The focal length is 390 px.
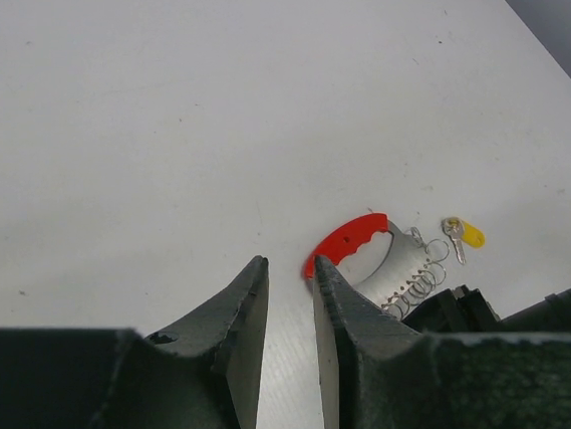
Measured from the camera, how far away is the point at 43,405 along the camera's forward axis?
0.100ft

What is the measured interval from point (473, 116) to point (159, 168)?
1.370 feet

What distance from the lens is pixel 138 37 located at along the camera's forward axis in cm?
43.6

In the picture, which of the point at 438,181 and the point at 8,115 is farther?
the point at 438,181

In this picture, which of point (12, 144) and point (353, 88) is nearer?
point (12, 144)

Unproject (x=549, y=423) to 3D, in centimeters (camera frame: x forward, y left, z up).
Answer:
(2.9, -2.0, -1.6)

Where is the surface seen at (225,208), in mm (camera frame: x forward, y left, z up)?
(375, 57, 6)

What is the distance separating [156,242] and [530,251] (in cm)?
41.6

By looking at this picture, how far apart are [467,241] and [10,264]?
1.424 feet

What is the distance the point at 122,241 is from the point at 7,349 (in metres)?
0.324

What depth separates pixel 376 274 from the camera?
0.387 meters

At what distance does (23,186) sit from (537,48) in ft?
2.519

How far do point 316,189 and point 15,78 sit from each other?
0.310 metres

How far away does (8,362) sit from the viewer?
0.107ft

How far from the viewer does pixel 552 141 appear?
55.5 centimetres

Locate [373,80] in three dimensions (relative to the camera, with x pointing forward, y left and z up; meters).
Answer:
(0.507, -0.115, 0.173)

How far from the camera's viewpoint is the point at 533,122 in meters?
0.561

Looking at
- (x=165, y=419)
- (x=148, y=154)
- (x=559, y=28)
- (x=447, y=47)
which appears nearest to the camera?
(x=165, y=419)

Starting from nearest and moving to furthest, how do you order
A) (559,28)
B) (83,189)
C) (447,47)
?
(83,189)
(447,47)
(559,28)

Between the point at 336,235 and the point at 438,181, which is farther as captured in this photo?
the point at 438,181

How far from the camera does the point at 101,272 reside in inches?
12.64

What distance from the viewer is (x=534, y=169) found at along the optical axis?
1.698 ft

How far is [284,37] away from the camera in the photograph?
498mm
